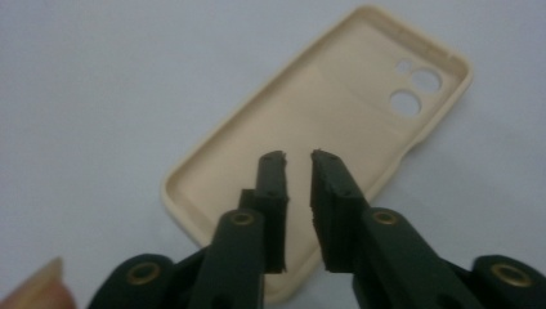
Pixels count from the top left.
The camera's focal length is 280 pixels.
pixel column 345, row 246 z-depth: 0.076 metres
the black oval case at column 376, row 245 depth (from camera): not visible
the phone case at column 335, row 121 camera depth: 0.152 metres
